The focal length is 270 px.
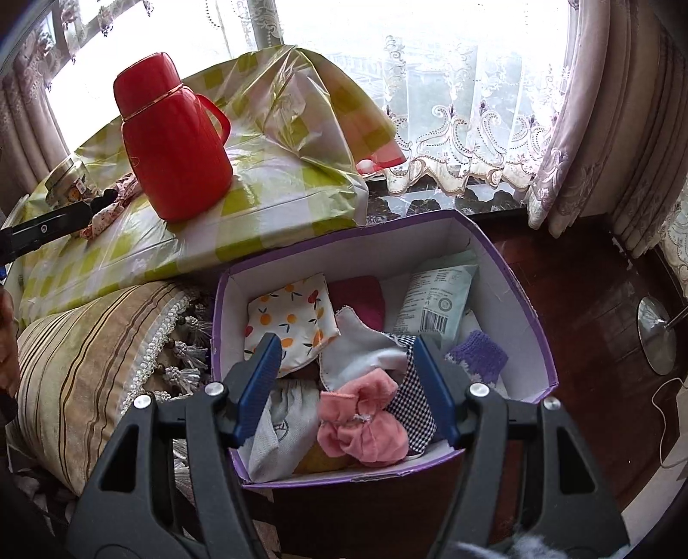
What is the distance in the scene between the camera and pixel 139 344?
6.85 inches

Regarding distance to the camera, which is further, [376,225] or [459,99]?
[459,99]

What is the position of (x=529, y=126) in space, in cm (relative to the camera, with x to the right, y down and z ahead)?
(70.9, -54.9, 74.3)

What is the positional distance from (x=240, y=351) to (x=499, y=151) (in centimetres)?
108.0

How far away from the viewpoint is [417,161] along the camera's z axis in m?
0.920

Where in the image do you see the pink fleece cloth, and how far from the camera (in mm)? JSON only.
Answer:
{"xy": [363, 424], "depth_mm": 182}

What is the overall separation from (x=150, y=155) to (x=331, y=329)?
0.292 metres

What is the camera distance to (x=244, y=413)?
0.217 feet

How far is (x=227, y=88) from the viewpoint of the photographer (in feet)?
1.758

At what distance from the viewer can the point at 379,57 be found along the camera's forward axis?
0.583m

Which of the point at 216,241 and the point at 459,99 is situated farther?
the point at 459,99

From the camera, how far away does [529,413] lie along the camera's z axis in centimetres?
6.2

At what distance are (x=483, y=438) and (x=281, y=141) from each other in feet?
1.431

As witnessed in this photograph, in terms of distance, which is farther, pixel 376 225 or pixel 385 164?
pixel 385 164

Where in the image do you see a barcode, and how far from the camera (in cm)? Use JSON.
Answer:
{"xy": [433, 321], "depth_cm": 27.7}

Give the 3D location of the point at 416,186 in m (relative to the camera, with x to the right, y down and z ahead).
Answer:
(0.290, -0.342, 1.060)

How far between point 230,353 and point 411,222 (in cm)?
25.7

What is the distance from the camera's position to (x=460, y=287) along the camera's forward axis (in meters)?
0.294

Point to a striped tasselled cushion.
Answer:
[86,361]

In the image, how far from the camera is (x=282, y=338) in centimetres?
27.8
